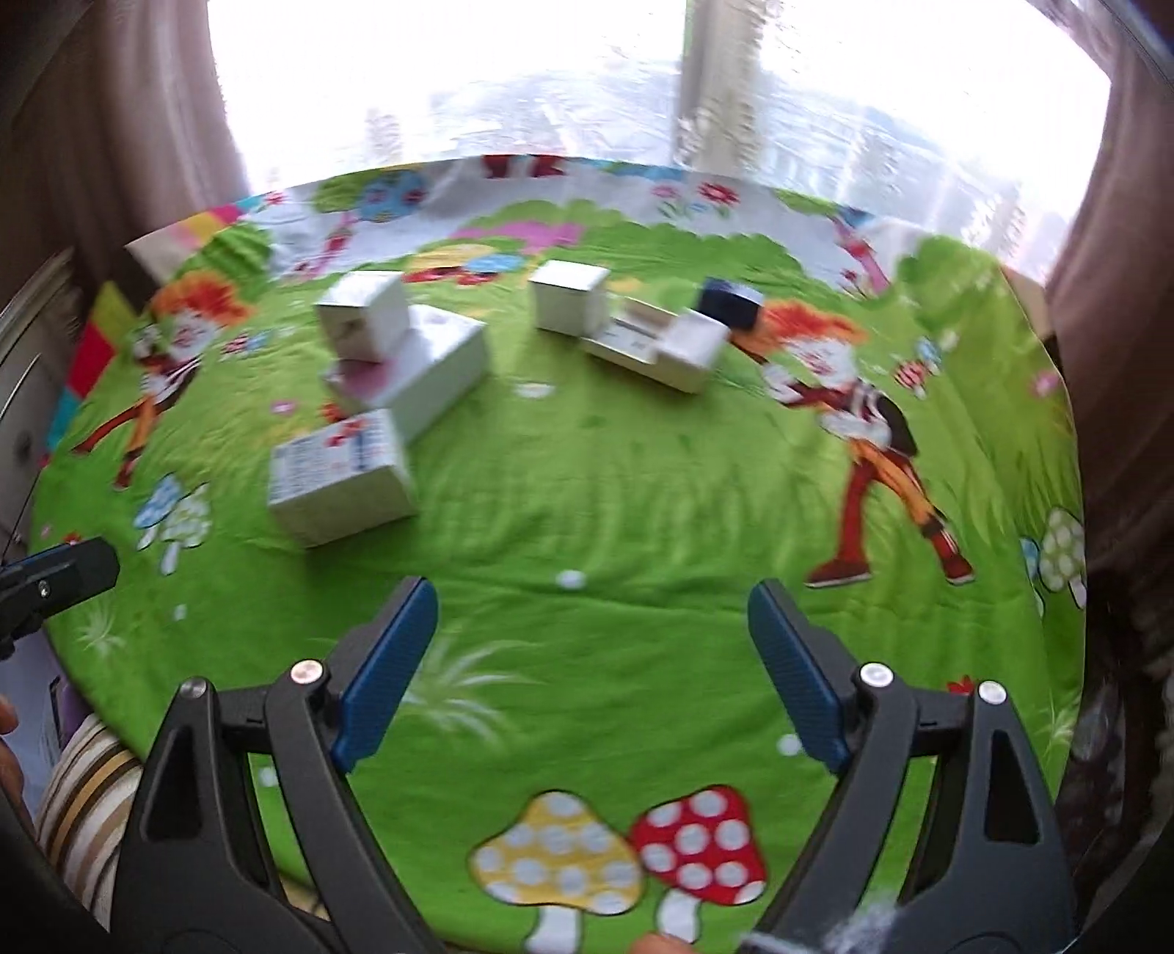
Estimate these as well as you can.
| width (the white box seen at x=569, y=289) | 2.0 in |
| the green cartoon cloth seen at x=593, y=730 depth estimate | 6.1 in |
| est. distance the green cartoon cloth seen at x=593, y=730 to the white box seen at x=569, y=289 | 9.7 in |
